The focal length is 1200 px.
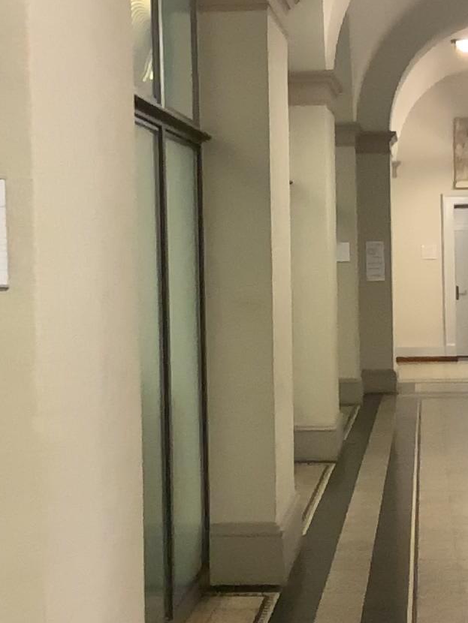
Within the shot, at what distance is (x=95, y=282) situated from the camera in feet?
9.25

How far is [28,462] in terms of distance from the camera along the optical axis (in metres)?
2.36

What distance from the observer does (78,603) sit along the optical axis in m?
2.67

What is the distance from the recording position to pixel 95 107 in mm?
2842
